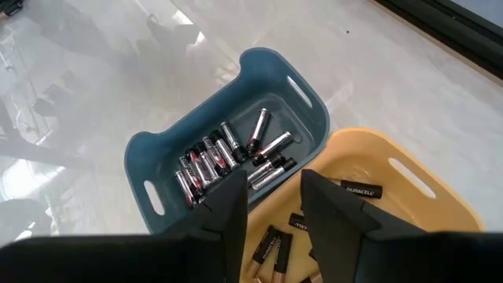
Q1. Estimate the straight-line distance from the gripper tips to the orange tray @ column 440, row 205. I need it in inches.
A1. 4.5in

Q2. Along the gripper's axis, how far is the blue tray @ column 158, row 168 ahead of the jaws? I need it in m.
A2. 0.118m

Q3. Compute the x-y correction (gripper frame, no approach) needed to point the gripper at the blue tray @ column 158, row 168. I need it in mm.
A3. Left: 97mm; down: 52mm

